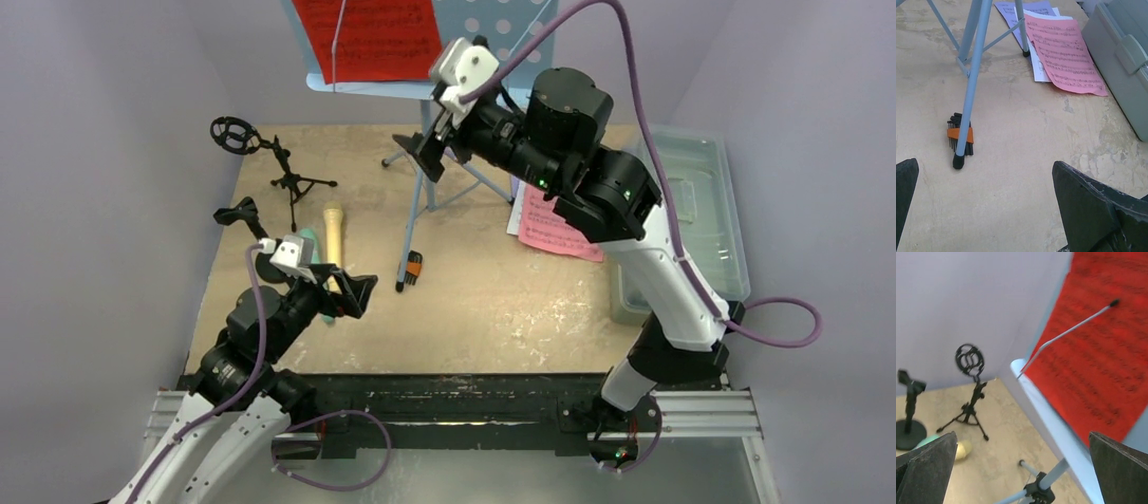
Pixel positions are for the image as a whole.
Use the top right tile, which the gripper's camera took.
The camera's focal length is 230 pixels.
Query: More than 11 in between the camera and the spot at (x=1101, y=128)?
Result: yes
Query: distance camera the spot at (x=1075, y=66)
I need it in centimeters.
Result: The camera sees the spot at (x=1075, y=66) at a depth of 66.8 cm.
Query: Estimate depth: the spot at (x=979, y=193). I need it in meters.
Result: The distance from the camera to the spot at (x=979, y=193) is 0.374 m.
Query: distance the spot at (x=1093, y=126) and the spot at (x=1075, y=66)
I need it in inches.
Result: Between the spot at (x=1093, y=126) and the spot at (x=1075, y=66), the distance is 7.6 in.
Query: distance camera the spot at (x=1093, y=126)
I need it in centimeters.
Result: The z-distance from the camera to the spot at (x=1093, y=126) is 57.7 cm.
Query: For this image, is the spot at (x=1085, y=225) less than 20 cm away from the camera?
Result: yes
